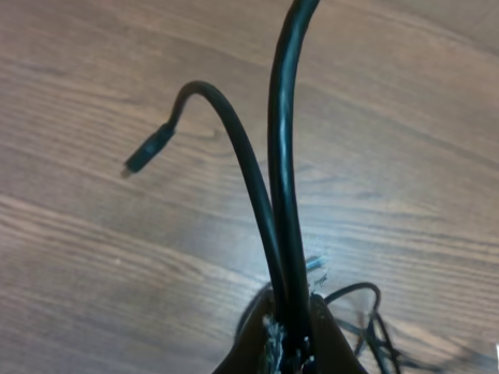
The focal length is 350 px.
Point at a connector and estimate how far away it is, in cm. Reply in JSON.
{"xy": [150, 148], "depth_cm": 32.9}
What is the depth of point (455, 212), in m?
0.393
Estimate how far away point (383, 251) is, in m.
0.360
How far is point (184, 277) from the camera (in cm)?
30.9
